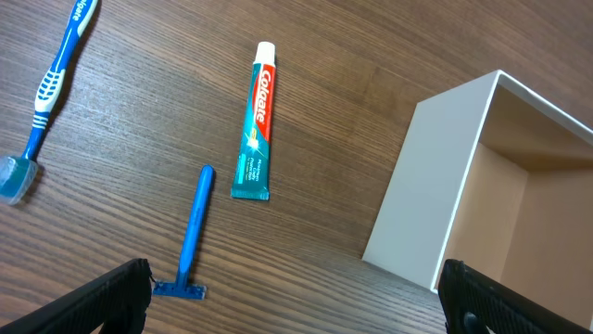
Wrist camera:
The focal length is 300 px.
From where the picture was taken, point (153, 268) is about 252 mm away.
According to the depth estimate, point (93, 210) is 243 mm from the camera.
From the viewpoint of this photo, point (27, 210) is 231 mm away.
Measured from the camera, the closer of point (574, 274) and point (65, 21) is point (65, 21).
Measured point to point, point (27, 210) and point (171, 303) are 134 mm apart.
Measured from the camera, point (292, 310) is 282 mm away.
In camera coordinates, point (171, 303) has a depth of 254 mm.
